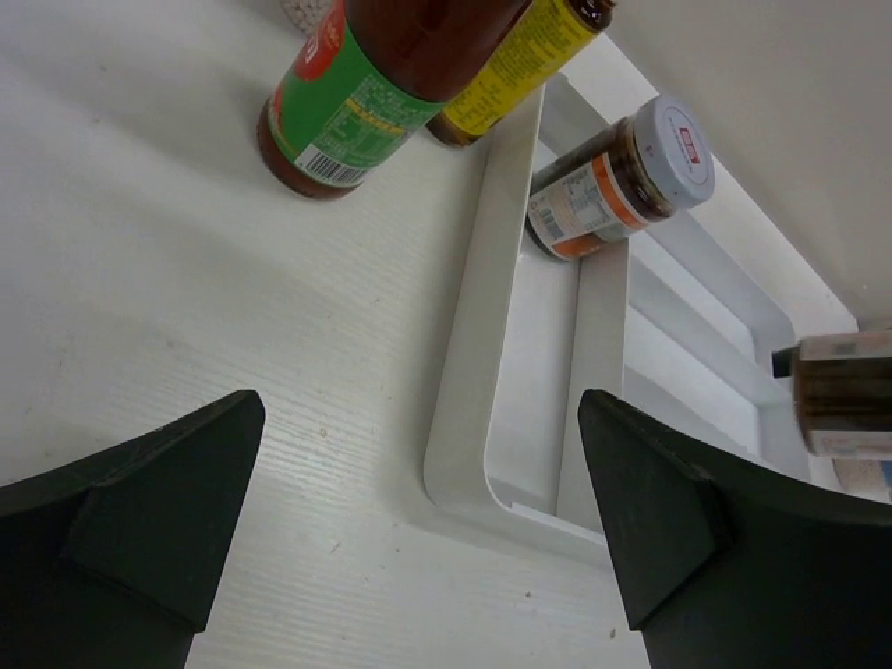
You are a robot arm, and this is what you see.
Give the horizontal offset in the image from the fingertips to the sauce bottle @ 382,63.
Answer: 1.3cm to the left
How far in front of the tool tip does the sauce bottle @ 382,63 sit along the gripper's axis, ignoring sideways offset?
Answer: 10.3cm
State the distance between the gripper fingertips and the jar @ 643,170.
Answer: 20.0cm
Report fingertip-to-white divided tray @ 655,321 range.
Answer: 30.7cm
